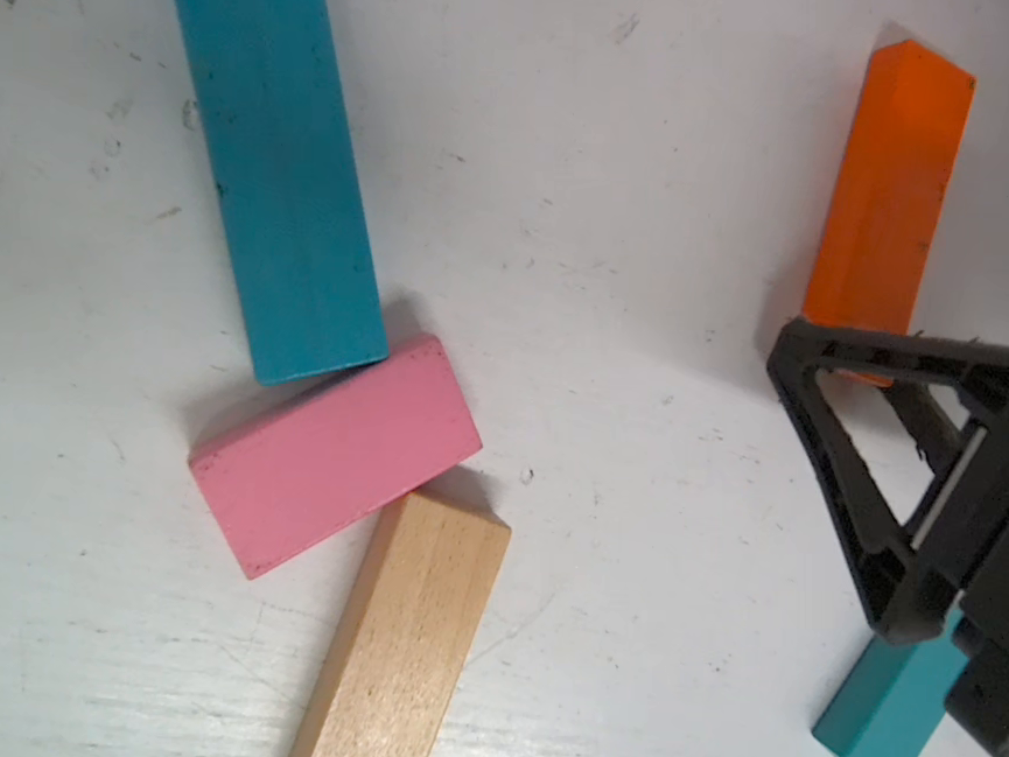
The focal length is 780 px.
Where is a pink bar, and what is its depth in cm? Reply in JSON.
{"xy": [338, 451], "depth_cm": 17.3}
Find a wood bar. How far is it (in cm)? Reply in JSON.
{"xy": [387, 691], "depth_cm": 18.5}
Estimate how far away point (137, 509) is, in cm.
17.3
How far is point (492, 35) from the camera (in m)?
0.188
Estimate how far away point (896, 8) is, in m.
0.230
